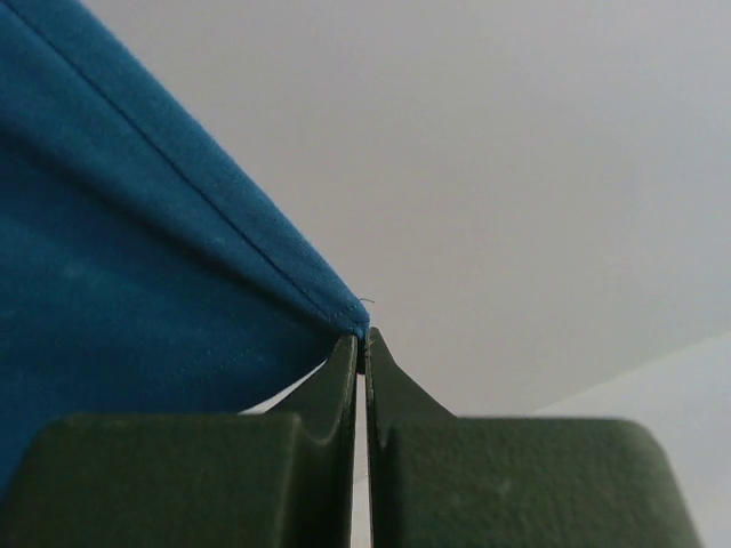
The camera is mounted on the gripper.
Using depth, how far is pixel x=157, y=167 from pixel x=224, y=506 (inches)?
4.5

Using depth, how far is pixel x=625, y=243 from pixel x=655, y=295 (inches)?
3.6

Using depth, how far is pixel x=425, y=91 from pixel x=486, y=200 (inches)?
5.1

